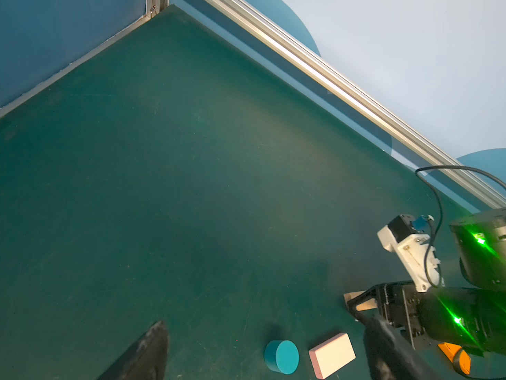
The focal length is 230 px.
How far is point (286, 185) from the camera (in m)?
0.397
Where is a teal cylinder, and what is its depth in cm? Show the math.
Position in the image: (281, 353)
Endpoints: (264, 357), (298, 357)
Span in the image = 298 − 264 = 34 px
Actual span ≈ 3.9 cm
Distance from the camera = focal length × actual span / span in the image = 230 × 3.9 / 34 = 26.4 cm
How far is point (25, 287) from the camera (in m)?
0.210
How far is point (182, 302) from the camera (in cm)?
25.8
